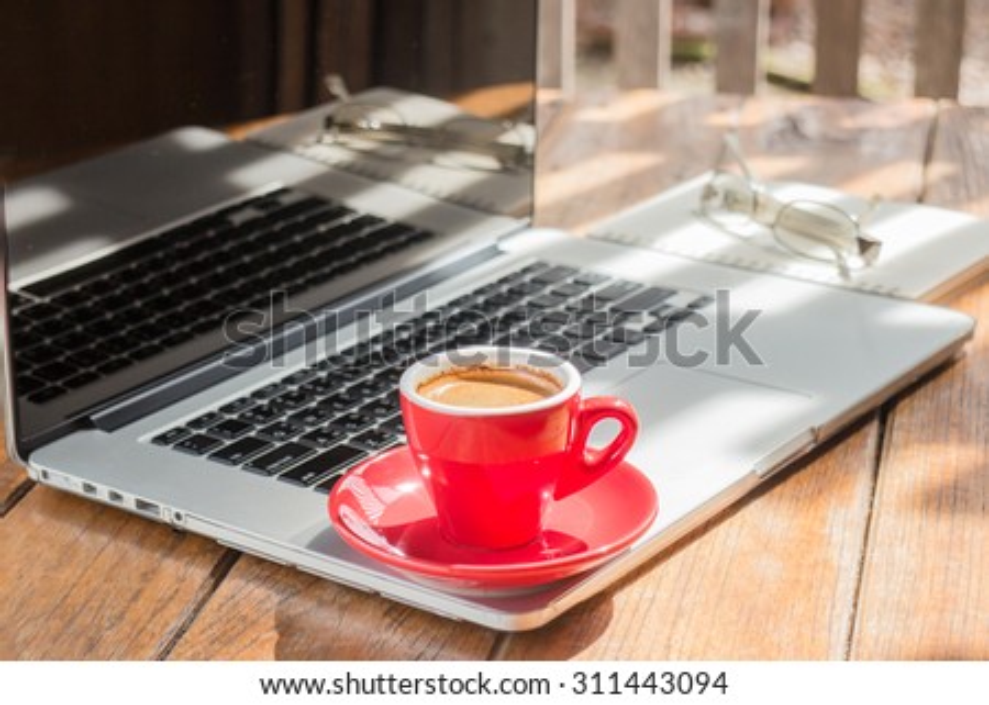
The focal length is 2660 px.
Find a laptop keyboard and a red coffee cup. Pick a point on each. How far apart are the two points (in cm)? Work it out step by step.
Laptop keyboard: at (372, 367), depth ≈ 109.9 cm
Red coffee cup: at (506, 446), depth ≈ 92.2 cm
Gap in the image plane ≈ 6.1 cm
Depth gap = 109.9 − 92.2 = 17.7 cm
Total distance = √(gap in the image plane² + depth gap²) = √(6.1² + 17.7²) = 18.7 cm
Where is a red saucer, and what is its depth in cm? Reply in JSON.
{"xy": [427, 554], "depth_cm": 94.0}
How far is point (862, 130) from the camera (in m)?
1.478
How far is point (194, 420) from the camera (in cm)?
105.2
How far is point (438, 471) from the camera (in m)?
0.935
